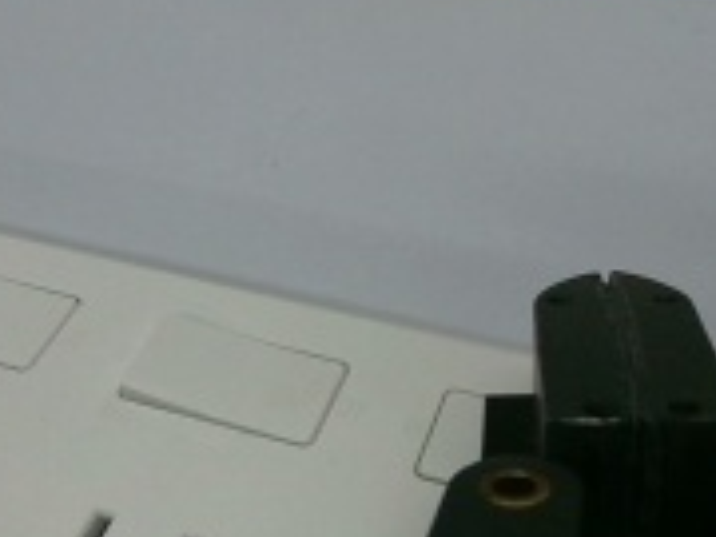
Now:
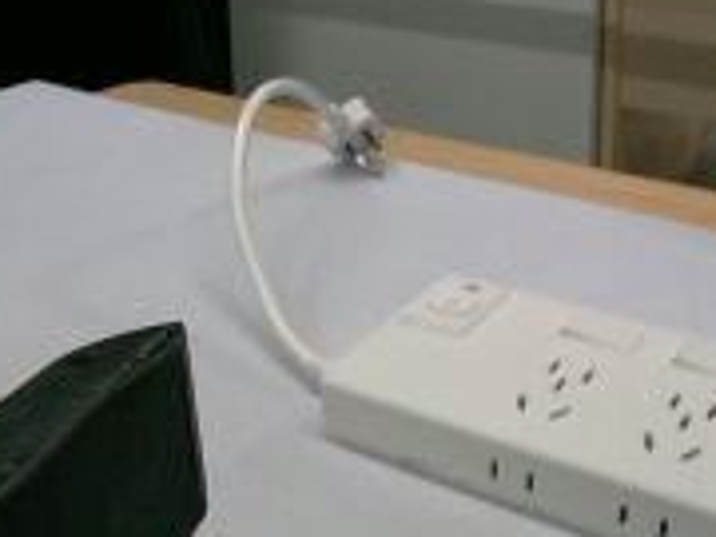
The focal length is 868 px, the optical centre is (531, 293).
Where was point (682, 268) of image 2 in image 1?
[298, 32]
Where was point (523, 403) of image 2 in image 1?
out of view
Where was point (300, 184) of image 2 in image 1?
out of view
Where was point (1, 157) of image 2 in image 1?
out of view
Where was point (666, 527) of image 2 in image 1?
out of view
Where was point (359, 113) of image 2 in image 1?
out of view
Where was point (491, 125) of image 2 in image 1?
out of view
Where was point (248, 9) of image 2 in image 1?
out of view
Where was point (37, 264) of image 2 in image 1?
out of view
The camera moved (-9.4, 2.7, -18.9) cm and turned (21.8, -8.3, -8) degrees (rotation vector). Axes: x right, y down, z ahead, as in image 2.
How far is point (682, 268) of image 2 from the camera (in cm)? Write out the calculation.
Match in image 1: (298, 32)
Lens distortion: small
Without the rotation = (298, 32) rotated by (-21.8, 8.3, 8) degrees = (450, 352)
Shift in x = 450 - 682 = -232 px
Pixels from centre = 450 - 531 = -81 px
Depth = (focal length * move right - pixels from centre * move ahead) / shift = (868 * (-9.4) - (-81) * (-18.9)) / (-232) = (-8159.2 - 1530.9) / (-232) = -9690.1 / (-232) = 41.8 cm
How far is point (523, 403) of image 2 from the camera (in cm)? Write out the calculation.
Match in image 1: out of view, so can't triangulate
Depth by eye ~ 28.5 cm
